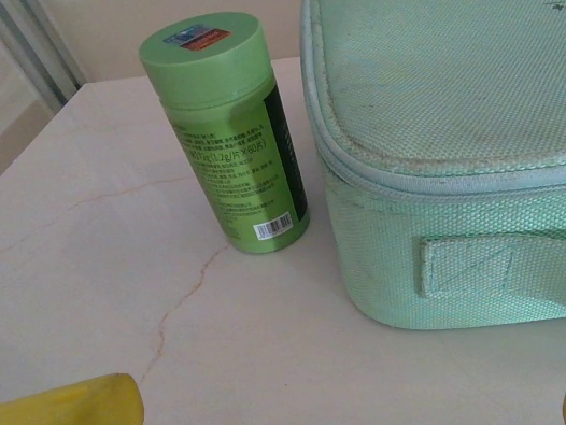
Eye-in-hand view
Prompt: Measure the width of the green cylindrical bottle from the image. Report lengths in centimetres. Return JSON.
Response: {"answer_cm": 4.6}

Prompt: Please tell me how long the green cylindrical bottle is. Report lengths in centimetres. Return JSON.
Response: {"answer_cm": 11.2}

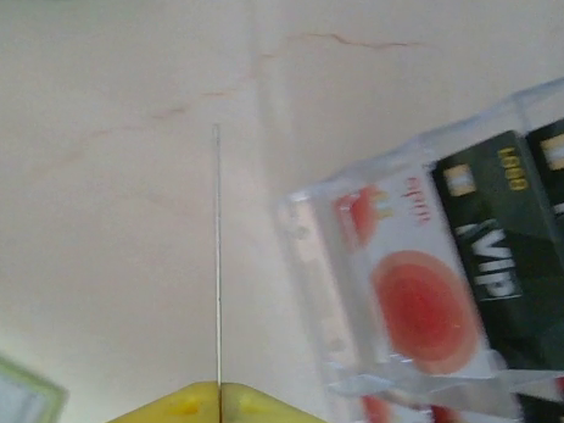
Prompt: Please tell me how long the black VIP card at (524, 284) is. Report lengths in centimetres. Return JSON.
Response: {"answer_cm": 8.5}

